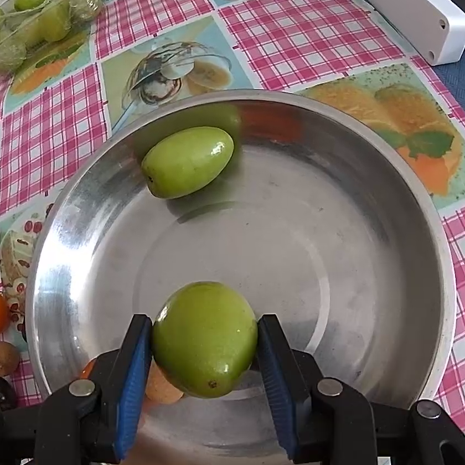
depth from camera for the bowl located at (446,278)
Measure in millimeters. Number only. 128
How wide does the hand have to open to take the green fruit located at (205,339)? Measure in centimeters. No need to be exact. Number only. 3
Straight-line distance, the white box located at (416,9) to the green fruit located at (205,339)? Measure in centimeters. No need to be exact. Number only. 28
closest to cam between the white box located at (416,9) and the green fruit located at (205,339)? green fruit
